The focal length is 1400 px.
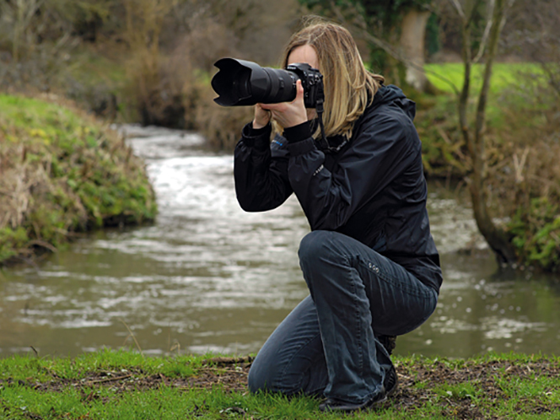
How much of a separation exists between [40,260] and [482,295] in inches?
237

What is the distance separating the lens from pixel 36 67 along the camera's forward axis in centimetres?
4307

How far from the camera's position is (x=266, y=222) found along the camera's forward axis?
2430 cm

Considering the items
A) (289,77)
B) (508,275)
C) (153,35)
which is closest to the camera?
(289,77)

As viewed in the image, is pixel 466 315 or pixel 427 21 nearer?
pixel 466 315

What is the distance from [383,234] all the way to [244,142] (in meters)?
0.81

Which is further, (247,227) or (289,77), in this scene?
(247,227)

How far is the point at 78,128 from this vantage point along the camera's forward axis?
80.2 feet

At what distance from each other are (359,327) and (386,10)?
3167 cm

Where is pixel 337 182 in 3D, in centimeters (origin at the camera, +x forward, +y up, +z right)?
(558, 11, 23)

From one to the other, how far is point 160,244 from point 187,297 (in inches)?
215

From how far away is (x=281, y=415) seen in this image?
5.75 m

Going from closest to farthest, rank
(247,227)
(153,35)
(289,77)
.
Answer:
(289,77), (247,227), (153,35)

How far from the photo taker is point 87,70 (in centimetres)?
6395

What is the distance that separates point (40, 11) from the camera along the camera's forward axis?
61794mm

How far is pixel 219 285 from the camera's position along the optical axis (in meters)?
16.5

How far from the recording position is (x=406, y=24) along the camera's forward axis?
1501 inches

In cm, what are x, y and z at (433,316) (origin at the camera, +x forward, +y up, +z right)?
(1442, -110, 159)

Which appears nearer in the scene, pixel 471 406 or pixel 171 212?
pixel 471 406

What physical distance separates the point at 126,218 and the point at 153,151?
16.2m

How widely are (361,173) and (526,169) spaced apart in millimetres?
13128

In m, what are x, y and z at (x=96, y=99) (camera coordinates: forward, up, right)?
(52.38, 4.16, -6.88)

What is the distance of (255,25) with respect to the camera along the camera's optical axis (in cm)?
6469
